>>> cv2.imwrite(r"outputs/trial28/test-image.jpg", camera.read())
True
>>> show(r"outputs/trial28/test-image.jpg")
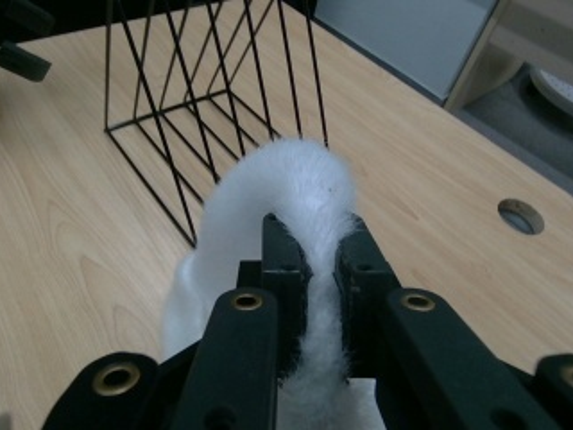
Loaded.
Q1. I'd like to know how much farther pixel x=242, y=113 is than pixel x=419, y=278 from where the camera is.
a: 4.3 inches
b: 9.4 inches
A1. a: 4.3 inches

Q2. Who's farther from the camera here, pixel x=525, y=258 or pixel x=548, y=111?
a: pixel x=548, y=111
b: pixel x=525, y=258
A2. a: pixel x=548, y=111

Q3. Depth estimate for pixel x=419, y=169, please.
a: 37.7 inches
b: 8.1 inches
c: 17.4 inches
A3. c: 17.4 inches

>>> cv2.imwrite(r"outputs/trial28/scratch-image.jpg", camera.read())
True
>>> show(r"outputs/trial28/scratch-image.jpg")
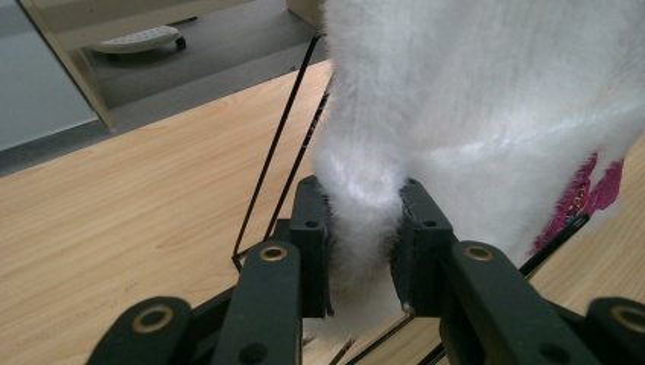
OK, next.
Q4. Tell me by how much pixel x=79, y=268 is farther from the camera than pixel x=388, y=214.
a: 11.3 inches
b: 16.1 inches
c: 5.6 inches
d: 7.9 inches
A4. d: 7.9 inches

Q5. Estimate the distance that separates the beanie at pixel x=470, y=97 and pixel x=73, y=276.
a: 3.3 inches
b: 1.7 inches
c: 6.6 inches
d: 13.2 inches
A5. d: 13.2 inches

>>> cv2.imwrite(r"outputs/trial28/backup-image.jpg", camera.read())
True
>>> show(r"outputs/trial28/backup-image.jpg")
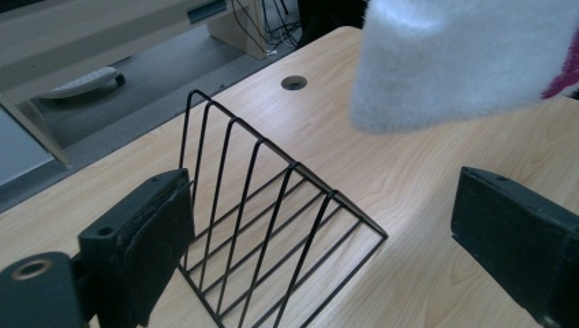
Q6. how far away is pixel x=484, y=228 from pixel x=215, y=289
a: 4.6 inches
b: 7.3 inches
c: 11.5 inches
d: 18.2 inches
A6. c: 11.5 inches

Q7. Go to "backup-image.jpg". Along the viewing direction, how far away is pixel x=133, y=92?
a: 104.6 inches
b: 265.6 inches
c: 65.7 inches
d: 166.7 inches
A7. c: 65.7 inches

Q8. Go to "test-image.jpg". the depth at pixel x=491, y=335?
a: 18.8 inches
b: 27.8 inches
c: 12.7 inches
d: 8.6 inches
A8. c: 12.7 inches

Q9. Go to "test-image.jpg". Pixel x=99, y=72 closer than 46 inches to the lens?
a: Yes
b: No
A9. a: Yes

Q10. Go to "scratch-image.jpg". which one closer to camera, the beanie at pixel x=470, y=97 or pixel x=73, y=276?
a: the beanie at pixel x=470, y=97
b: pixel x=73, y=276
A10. a: the beanie at pixel x=470, y=97

